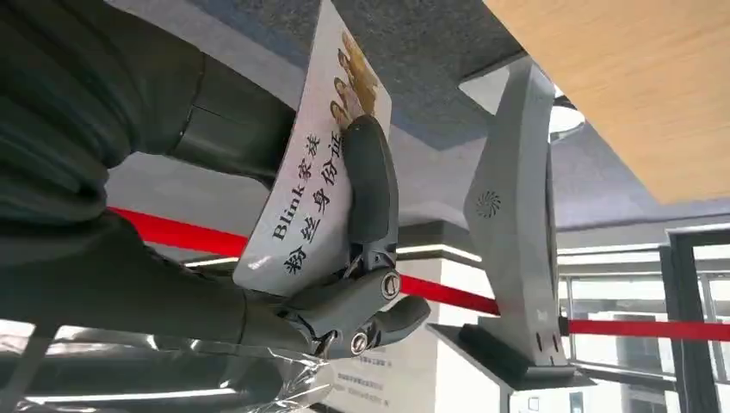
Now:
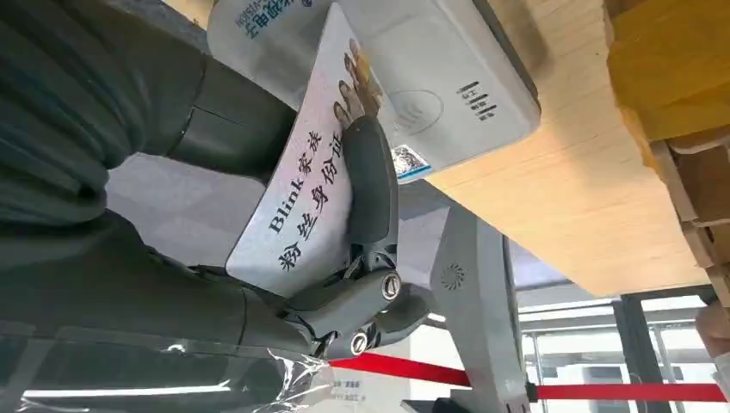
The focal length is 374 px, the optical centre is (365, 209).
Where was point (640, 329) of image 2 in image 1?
[687, 277]
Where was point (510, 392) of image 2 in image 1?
[541, 323]
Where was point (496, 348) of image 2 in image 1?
[530, 278]
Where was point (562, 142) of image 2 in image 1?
out of view
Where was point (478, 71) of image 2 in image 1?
out of view
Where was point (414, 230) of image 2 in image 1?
[450, 161]
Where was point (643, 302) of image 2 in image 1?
[695, 248]
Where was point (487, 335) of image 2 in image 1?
[521, 264]
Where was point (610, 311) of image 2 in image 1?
[657, 257]
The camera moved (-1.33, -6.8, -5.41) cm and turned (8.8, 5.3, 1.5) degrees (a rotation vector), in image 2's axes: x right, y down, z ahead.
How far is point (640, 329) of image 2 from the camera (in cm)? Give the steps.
In image 1: (687, 277)
Lens distortion: small
Corrected for the turn = (687, 277) rotated by (-8.8, -5.3, -1.5) degrees = (644, 323)
Disparity in y = 323 - 329 = -6 px, too small to triangulate
Depth ≈ 260.9 cm
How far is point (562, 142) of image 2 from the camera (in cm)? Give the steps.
In image 1: out of view, so can't triangulate
Depth ≈ 22.0 cm
